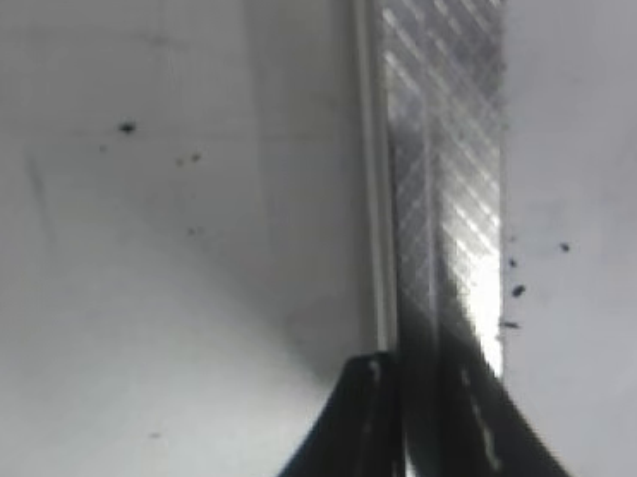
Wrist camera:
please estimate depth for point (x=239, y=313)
About 116mm.
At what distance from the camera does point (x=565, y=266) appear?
About 115mm.
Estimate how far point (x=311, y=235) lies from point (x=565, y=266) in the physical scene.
About 36mm.
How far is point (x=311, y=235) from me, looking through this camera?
About 112mm.
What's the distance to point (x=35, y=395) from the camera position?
About 117mm.
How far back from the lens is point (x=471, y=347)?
About 112mm.
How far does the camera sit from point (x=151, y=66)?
About 102mm.
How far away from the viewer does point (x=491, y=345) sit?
About 113mm.
